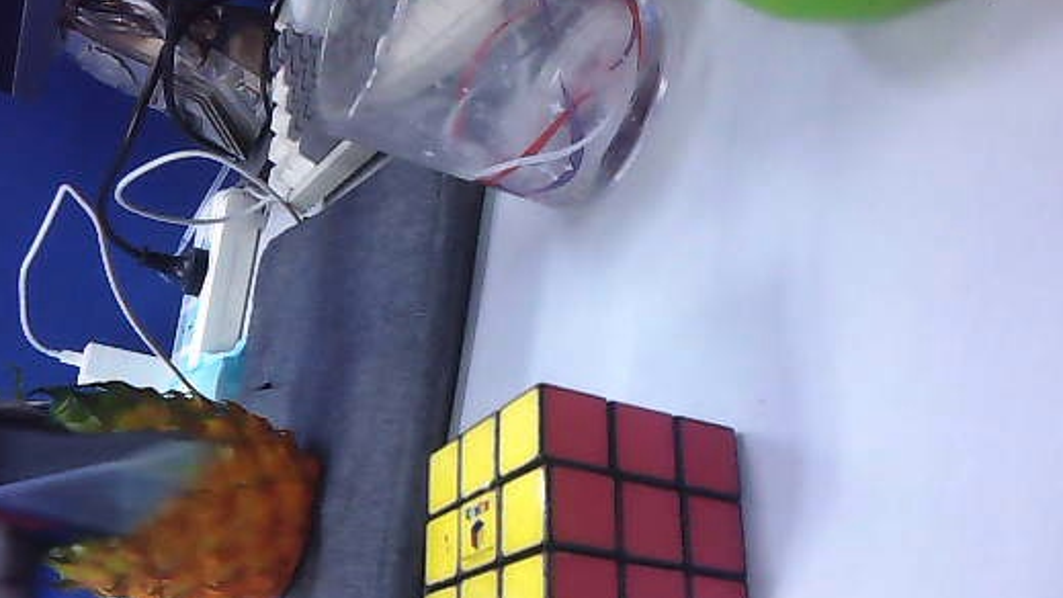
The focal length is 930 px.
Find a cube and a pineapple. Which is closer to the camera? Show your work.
Cube: at (586, 525), depth ≈ 20.7 cm
Pineapple: at (222, 545), depth ≈ 41.5 cm
Compare the depths: 20.7 < 41.5
Closer to the camera: cube
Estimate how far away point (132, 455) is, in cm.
22.8
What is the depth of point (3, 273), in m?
0.77
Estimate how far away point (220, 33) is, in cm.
61.4
